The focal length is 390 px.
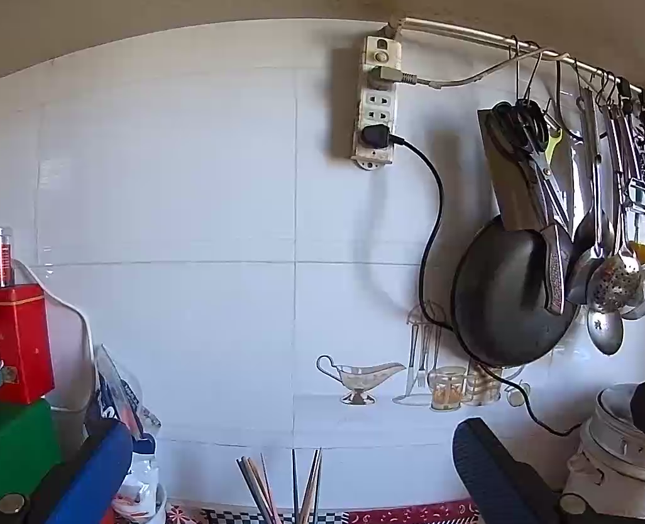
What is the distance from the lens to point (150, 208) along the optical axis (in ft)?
1.740

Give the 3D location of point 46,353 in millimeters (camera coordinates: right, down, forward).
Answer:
(-465, 141, 516)

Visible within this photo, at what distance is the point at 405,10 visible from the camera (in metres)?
0.484

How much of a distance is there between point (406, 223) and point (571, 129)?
36.2 centimetres

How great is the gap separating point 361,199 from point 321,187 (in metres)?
0.059

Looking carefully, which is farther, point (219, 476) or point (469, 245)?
point (219, 476)

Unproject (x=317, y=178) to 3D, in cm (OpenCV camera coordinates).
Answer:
(-0.6, -11.9, 54.0)

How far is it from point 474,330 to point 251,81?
0.482 metres

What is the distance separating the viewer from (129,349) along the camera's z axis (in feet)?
1.772

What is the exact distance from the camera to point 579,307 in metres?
0.565

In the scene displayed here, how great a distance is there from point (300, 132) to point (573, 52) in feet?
1.546

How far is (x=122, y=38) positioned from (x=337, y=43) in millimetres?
351

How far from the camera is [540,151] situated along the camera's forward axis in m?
0.445

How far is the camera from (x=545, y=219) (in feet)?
1.500

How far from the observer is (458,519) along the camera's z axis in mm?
562

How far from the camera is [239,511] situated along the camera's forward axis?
1.814 ft

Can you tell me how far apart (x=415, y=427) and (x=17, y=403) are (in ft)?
2.156

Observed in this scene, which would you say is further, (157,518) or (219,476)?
(219,476)

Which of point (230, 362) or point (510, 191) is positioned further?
point (230, 362)

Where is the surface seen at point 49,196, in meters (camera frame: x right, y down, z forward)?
(-0.445, -0.124, 0.518)

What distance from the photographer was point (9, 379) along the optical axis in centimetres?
44.0
